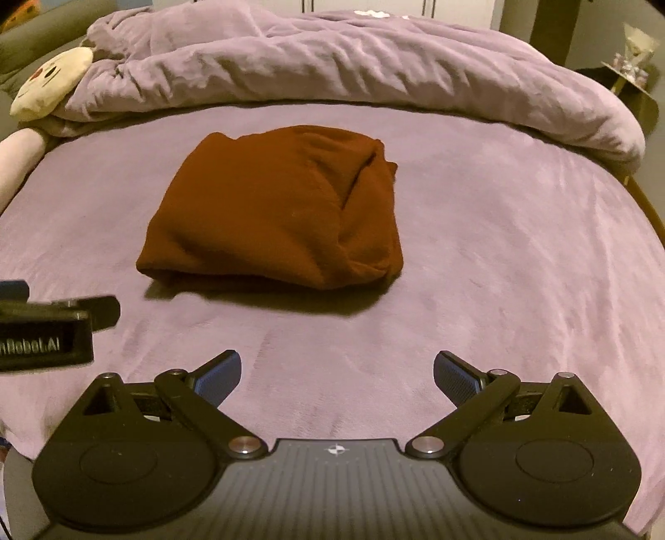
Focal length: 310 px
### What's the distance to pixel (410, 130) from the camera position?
463mm

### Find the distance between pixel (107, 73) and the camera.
476mm

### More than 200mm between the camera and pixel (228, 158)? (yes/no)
Yes

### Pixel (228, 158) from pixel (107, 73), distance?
597mm

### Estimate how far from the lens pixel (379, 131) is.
456mm

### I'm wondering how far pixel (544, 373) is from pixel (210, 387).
260mm

